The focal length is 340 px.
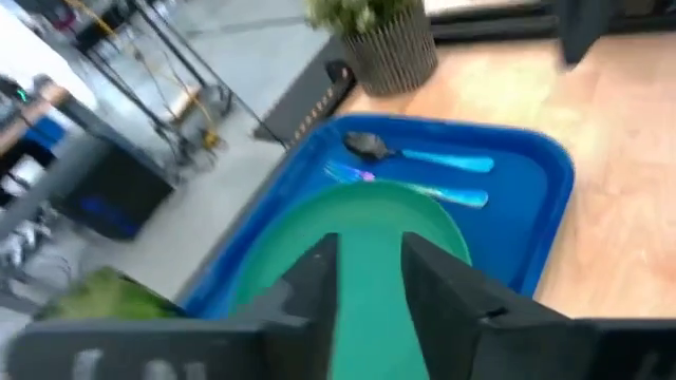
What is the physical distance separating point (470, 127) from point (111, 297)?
0.397m

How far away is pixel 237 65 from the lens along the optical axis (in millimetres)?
3182

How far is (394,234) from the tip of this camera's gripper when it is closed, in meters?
0.267

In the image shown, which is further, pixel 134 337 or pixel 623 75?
pixel 623 75

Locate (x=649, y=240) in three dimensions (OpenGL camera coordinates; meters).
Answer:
(0.250, -0.038, -0.274)

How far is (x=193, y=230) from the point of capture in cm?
194.6

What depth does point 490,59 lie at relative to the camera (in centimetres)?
48.6

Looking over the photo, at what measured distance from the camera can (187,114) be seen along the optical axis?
2612 mm

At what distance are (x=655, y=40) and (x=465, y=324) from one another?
19.72 inches

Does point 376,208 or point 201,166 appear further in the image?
point 201,166

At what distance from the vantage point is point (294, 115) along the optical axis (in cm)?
221.3

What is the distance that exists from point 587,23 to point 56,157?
3099 millimetres

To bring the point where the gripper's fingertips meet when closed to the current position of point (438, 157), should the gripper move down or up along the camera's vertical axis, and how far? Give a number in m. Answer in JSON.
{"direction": "up", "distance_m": 0.062}

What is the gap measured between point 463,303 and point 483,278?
0.012m

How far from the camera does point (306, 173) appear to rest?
1.654 ft

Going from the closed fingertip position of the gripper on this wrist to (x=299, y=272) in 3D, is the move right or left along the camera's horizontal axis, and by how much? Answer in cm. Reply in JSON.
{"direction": "left", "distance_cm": 1.9}

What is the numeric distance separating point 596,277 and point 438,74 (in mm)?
352

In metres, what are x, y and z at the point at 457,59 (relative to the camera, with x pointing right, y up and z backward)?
(0.179, 0.203, -0.519)

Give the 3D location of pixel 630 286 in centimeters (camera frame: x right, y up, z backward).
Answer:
(22.3, -7.2, -26.1)

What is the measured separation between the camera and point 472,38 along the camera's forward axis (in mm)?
522

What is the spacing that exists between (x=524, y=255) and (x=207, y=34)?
187.56 inches

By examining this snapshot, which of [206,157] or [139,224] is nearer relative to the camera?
[139,224]

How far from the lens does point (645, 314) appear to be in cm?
24.8

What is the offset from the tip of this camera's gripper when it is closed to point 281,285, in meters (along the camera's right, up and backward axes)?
(-0.022, 0.000, 0.039)

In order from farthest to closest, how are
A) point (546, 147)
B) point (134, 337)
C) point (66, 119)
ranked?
point (66, 119) > point (546, 147) > point (134, 337)

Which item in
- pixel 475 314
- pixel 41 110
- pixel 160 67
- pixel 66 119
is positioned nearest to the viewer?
pixel 475 314

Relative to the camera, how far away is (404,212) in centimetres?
36.9
